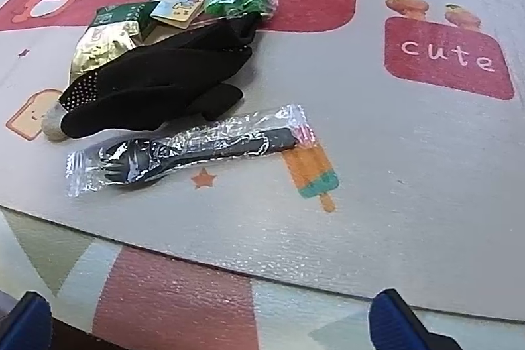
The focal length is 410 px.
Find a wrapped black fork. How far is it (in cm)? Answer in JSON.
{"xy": [185, 154], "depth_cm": 22.2}
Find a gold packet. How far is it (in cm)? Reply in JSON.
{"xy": [103, 45], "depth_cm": 26.4}
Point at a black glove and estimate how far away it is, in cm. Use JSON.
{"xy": [159, 78], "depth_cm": 21.9}
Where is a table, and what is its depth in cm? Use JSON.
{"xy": [477, 171], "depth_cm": 18.4}
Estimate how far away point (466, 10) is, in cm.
26.9
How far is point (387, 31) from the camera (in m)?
0.261
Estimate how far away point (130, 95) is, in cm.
21.6
